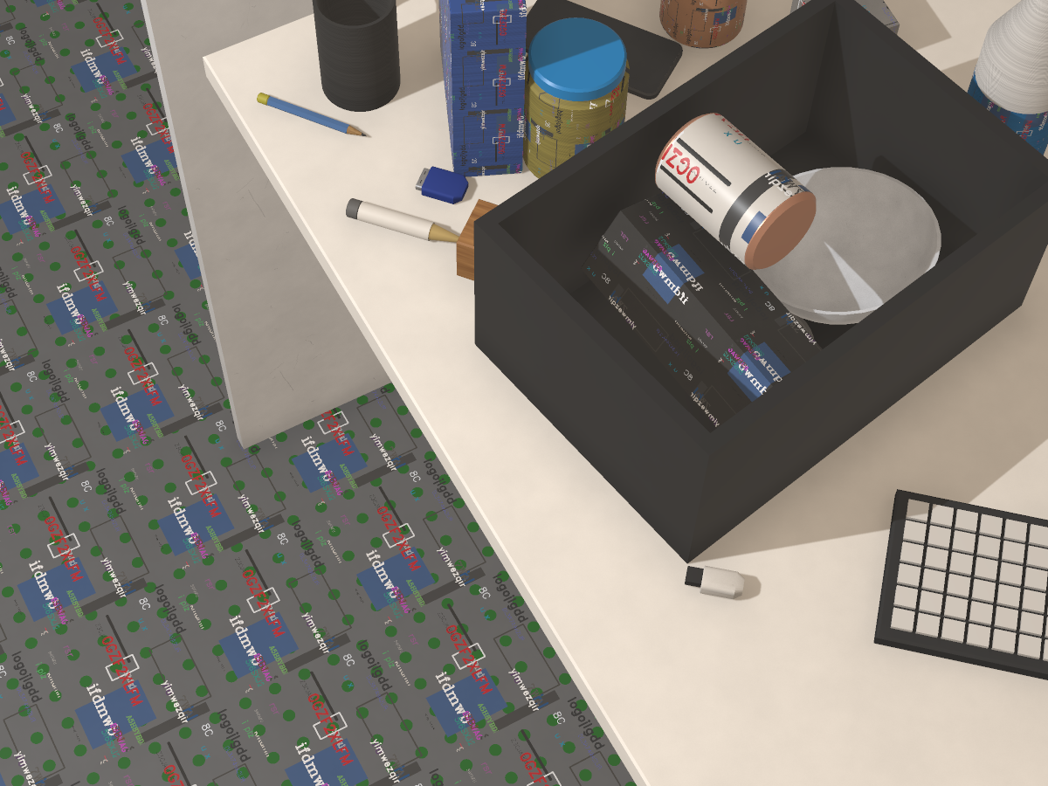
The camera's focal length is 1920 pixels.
Question: Which one is deeper in the image, the can or the pencil near (307, 114)?
A. the pencil B. the can
Answer: A

Question: I'd like the distance from the camera to the box near (484, 83).
A. 1.6 m B. 0.8 m C. 0.4 m
Answer: A

Question: Estimate the true distance between the plug near (442, 185) and the can near (735, 190).
A. 0.3 m B. 0.6 m
Answer: A

